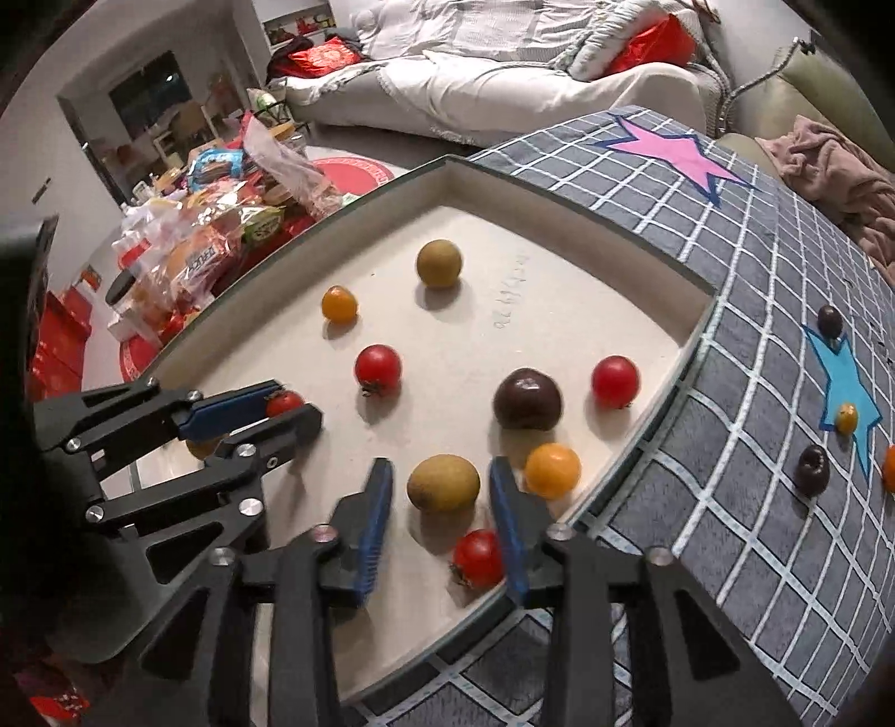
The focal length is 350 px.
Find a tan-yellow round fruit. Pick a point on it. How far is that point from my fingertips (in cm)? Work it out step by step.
Where the fingertips would meet: at (442, 476), depth ≈ 12.9 cm
Tan-yellow round fruit: at (442, 483), depth ≈ 11.2 cm
Forward = object depth − fingertip depth = 11.2 − 12.9 = -1.7 cm
Right of the fingertips ≈ 0.0 cm
Down from the fingertips ≈ -0.3 cm
Distance = √(forward² + right² + down²) = √((-1.7)² + 0.0² + (-0.3)²) = 1.7 cm
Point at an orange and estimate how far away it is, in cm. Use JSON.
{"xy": [551, 468], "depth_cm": 12.0}
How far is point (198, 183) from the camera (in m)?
0.537
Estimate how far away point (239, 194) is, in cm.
48.7
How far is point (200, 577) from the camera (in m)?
0.052
